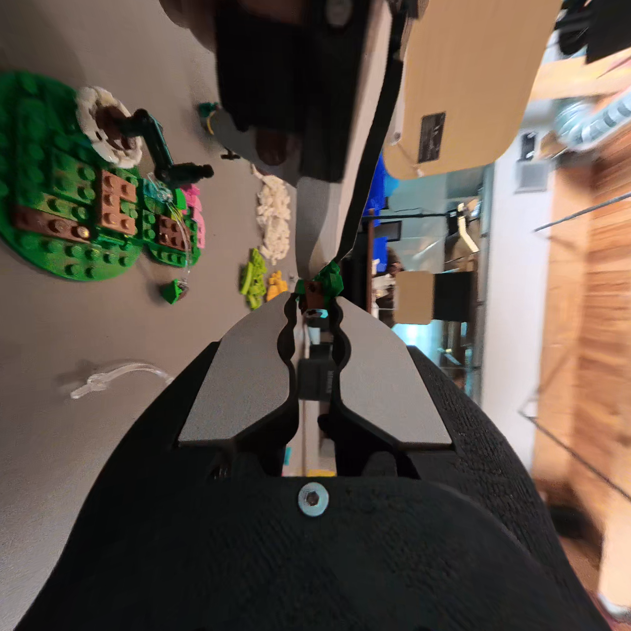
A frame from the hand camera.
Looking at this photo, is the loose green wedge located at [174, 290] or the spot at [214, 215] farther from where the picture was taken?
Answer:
My answer is the spot at [214, 215].
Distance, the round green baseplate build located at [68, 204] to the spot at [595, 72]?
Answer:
Just about 354.4 centimetres.
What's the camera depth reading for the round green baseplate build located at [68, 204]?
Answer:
Its depth is about 10.7 centimetres.
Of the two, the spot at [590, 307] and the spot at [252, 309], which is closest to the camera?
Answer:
The spot at [252, 309], it seems.
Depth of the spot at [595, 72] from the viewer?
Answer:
207.2 centimetres from the camera.
